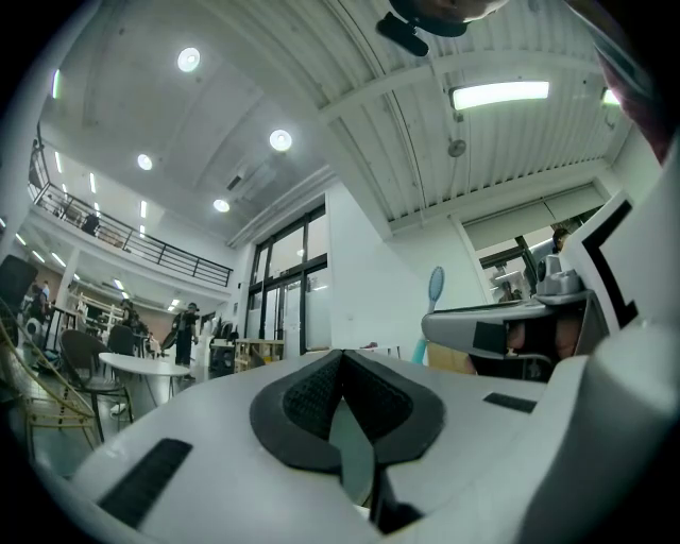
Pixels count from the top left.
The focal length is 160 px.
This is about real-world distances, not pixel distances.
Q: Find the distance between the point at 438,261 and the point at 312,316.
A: about 2.44 m
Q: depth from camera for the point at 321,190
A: about 3.79 m
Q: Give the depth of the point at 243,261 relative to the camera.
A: about 4.69 m
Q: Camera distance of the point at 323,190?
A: about 3.76 m
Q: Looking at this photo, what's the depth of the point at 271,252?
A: about 4.58 m
